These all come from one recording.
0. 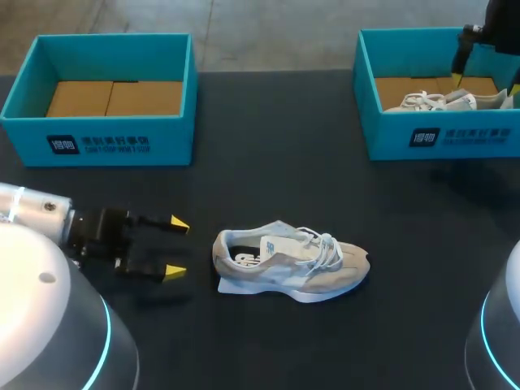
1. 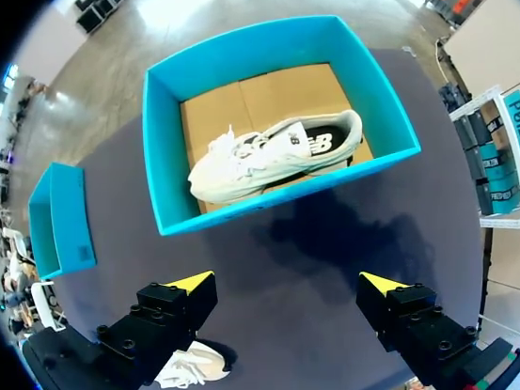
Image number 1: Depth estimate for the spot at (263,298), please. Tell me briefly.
Approximately 34.6 cm.
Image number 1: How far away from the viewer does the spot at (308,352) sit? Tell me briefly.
Maybe 32.0 cm.
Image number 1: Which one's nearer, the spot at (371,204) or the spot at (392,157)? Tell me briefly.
The spot at (392,157).
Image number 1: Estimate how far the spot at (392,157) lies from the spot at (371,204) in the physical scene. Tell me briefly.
Looks like 15.2 cm.
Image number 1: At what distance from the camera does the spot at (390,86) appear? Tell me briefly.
21.5 cm, roughly.
